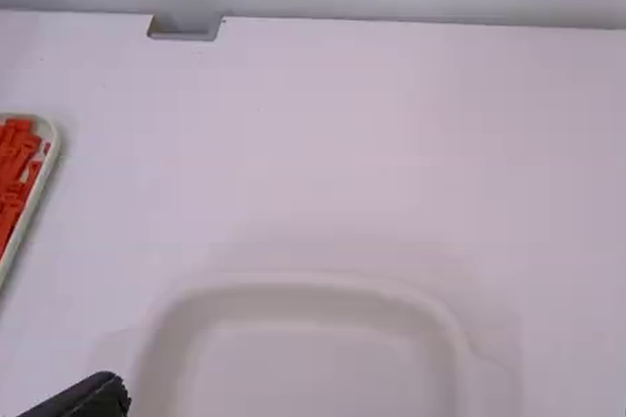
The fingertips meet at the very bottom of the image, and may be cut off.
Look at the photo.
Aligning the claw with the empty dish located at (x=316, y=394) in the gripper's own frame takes 4 centimeters left and 17 centimeters down.
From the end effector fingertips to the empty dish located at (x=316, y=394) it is 24 centimeters.
